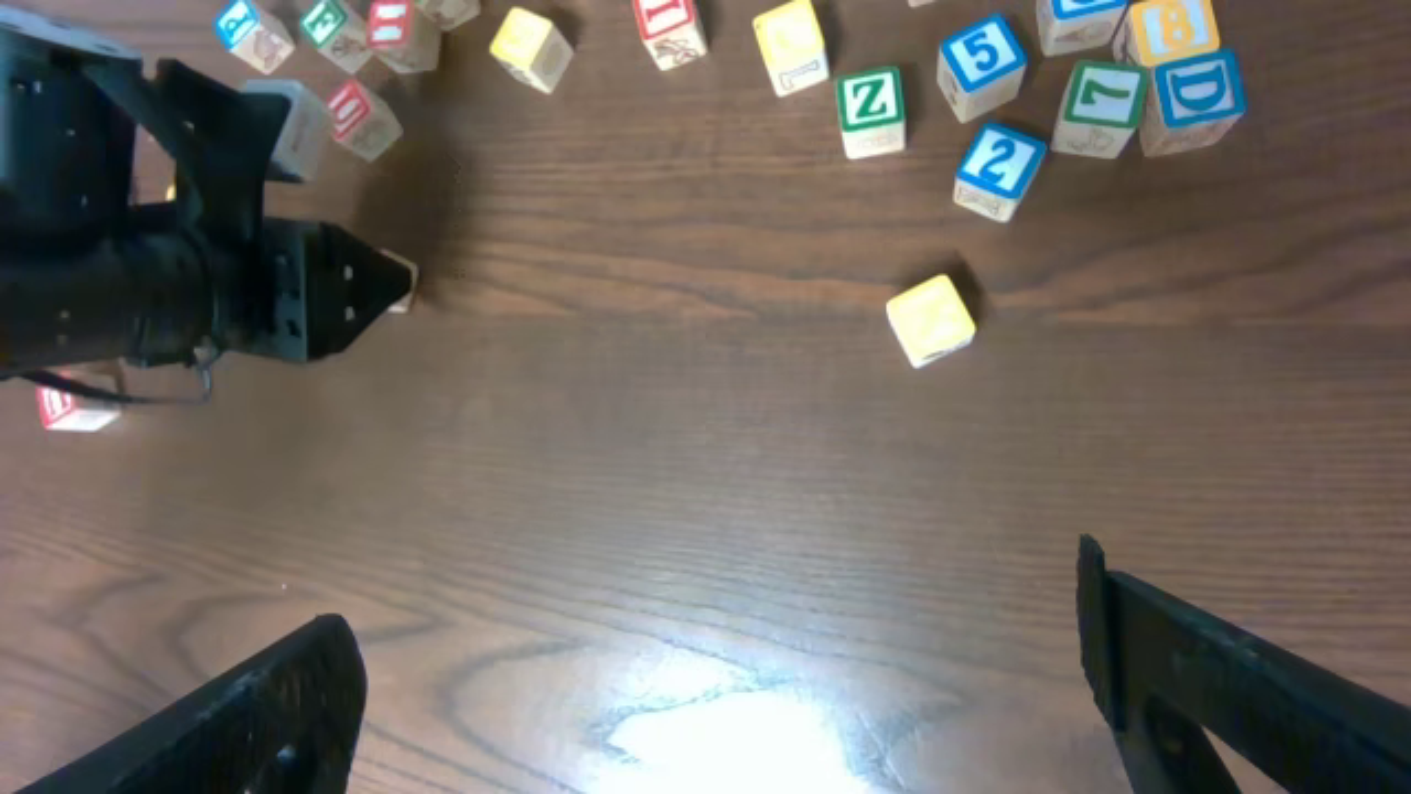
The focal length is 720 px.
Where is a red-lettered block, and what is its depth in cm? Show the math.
Position in the image: (364, 122)
Opposite edges: (341, 141), (380, 102)
Apparent size = sqrt((380 - 341)^2 + (141 - 102)^2) = 55 px
True size ≈ 3.3 cm
Distance from the camera = focal length * true size / apparent size = 720 * 3.3 / 55 = 43.2 cm
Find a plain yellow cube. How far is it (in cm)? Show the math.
Position in the image: (933, 323)
Opposite edges: (914, 287), (947, 354)
Apparent size = sqrt((947 - 914)^2 + (354 - 287)^2) = 75 px
True size ≈ 3.4 cm
Distance from the camera = focal length * true size / apparent size = 720 * 3.4 / 75 = 32.6 cm
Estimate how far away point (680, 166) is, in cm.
39.9
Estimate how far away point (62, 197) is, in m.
0.255
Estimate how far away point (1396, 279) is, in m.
0.303
